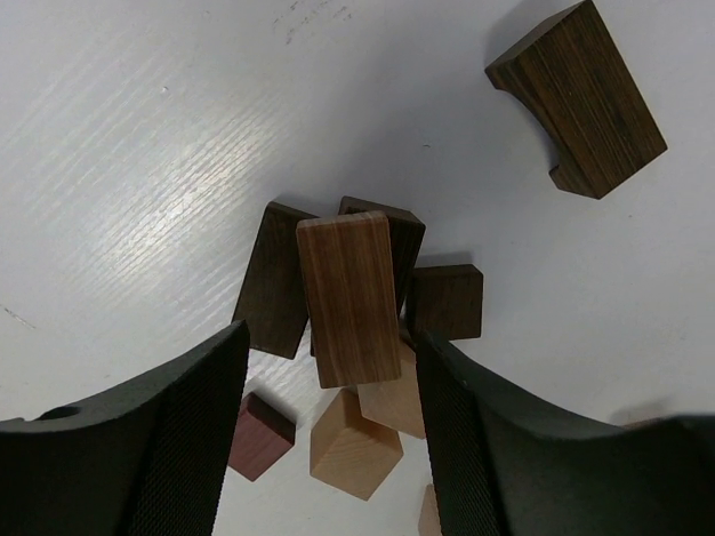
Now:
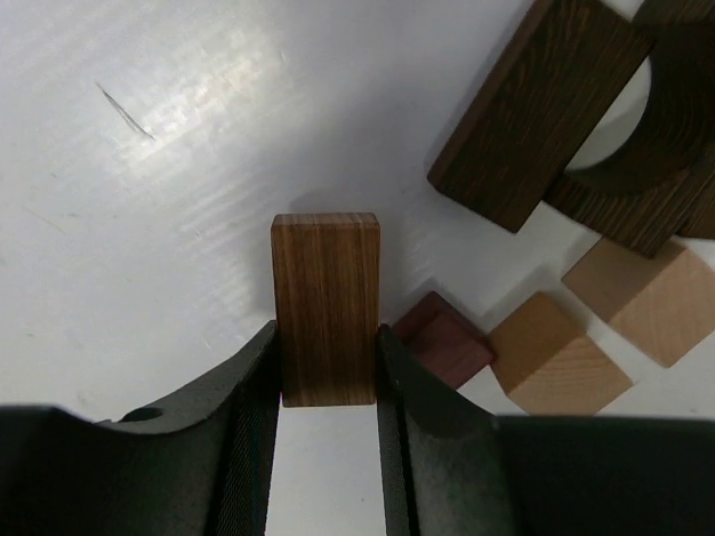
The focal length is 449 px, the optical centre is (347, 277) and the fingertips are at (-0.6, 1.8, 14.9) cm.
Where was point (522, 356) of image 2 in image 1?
[321, 442]
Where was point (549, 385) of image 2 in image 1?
[338, 463]
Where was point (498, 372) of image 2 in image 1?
[310, 455]
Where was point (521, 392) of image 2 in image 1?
[319, 470]
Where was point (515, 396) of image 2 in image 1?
[316, 473]
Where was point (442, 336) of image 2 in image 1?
[248, 429]
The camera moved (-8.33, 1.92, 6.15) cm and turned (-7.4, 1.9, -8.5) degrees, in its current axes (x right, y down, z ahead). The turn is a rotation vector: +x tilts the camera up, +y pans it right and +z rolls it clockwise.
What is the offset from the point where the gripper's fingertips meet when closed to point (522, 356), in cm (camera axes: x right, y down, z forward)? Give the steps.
Same point in image 1: (321, 442)
Lens distortion: small
Corrected for the turn = (321, 442) rotated by (7.4, -1.9, 8.5) degrees = (288, 373)
Disparity in x = 288 − 522 = -234 px
Pixels from centre = 288 − 347 = -59 px
Depth = (focal length × move right − pixels from centre × move ahead) / disparity = (449 × (-8.33) − (-59) × 6.15) / (-234) = (-3740.17 − (-362.85)) / (-234) = -3377.32 / (-234) = 14.4 cm
Right of the camera = (x − centre x) × depth / focal length = (522 − 347) × 14.4 / 449 = 5.6 cm
Down from the camera = (y − centre y) × depth / focal length = (356 − 277) × 14.4 / 449 = 2.5 cm
Offset = (right, down, depth) − fingertips = (5.6, 2.5, 14.4) − (-0.6, 1.8, 14.9) = (6.2, 0.7, -0.5) cm
Between the fingers? no
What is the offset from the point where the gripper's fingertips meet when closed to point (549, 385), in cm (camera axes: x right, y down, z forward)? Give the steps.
Same point in image 1: (338, 463)
Lens distortion: small
Corrected for the turn = (338, 463) rotated by (7.4, -1.9, 8.5) degrees = (302, 394)
Disparity in x = 302 − 549 = -247 px
Pixels from centre = 302 − 347 = -45 px
Depth = (focal length × move right − pixels from centre × move ahead) / disparity = (449 × (-8.33) − (-45) × 6.15) / (-247) = (-3740.17 − (-276.75)) / (-247) = -3463.42 / (-247) = 14.0 cm
Right of the camera = (x − centre x) × depth / focal length = (549 − 347) × 14.0 / 449 = 6.3 cm
Down from the camera = (y − centre y) × depth / focal length = (385 − 277) × 14.0 / 449 = 3.4 cm
Offset = (right, down, depth) − fingertips = (6.3, 3.4, 14.0) − (-0.6, 1.8, 14.9) = (6.9, 1.6, -0.9) cm
Between the fingers? no
